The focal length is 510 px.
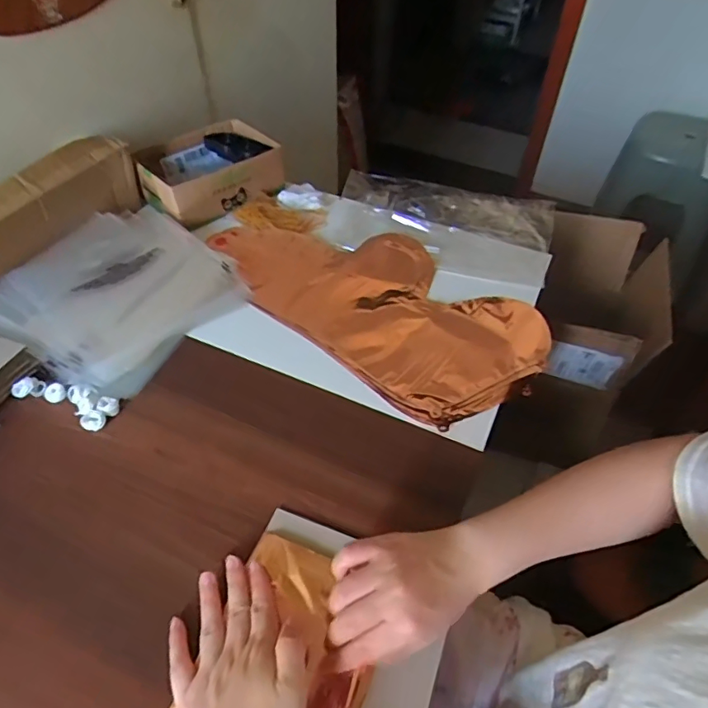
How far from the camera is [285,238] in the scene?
0.706 metres

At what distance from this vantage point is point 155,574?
419 mm

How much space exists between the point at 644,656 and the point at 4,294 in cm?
67.8

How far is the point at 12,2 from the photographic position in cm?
54.6

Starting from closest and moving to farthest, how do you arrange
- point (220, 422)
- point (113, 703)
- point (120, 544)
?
point (113, 703), point (120, 544), point (220, 422)

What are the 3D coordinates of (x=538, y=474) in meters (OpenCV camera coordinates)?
(0.340, 0.221, 0.945)

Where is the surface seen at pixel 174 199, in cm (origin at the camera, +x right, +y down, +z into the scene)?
(-23.8, -20.5, 68.2)

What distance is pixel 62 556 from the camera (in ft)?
1.411

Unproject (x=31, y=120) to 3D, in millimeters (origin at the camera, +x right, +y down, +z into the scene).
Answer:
(-482, -350, 768)

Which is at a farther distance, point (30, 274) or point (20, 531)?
point (30, 274)

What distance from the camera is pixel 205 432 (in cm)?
50.9

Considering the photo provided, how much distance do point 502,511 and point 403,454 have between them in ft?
0.368

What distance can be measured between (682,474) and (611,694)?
7.31 inches

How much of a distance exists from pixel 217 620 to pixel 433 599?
0.528 feet

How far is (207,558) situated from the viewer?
42.8 cm

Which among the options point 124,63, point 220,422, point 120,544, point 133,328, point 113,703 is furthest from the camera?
point 124,63

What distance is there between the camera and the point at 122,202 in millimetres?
712

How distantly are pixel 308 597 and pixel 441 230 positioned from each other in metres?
0.523

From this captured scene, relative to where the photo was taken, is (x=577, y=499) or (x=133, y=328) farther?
(x=133, y=328)

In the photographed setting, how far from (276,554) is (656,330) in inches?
33.95

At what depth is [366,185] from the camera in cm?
77.0

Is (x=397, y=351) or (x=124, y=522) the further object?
(x=397, y=351)

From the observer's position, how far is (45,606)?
1.328 ft
